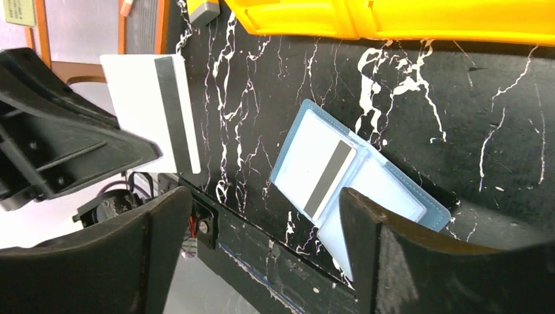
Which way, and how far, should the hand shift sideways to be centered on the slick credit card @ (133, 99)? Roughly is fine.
About 9 cm to the left, I think.

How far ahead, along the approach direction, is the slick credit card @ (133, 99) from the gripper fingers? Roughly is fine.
Roughly 7 cm ahead of the tips.

